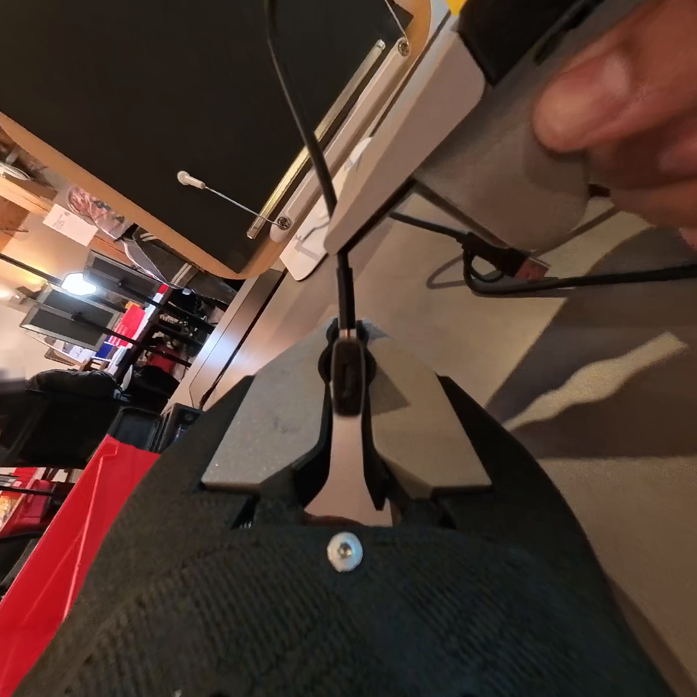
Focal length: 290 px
(1) What is the distance between the camera and the point at (412, 183) in centimeters? Format: JSON
Solution: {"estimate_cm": 10.7}
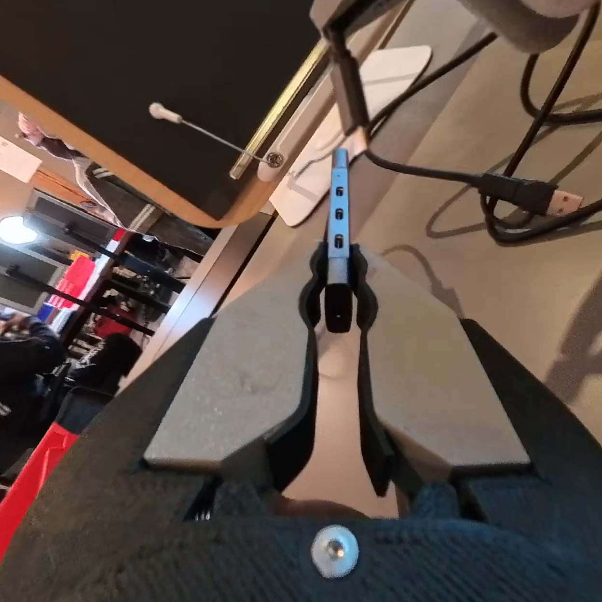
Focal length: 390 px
(2) What is the distance between the camera and the point at (137, 294) in centimeters? Format: JSON
Solution: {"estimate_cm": 249.6}
